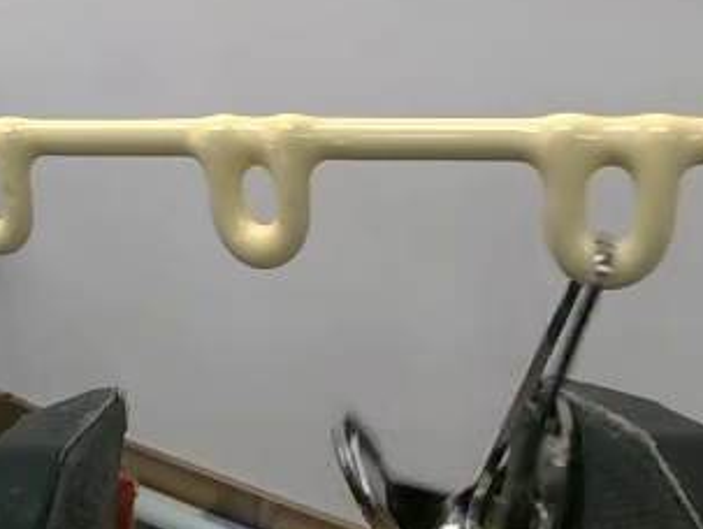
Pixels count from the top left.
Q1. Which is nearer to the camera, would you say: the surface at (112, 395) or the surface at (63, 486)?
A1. The surface at (63, 486)

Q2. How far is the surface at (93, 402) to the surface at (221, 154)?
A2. ~1.5 inches

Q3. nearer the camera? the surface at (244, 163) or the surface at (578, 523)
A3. The surface at (578, 523)

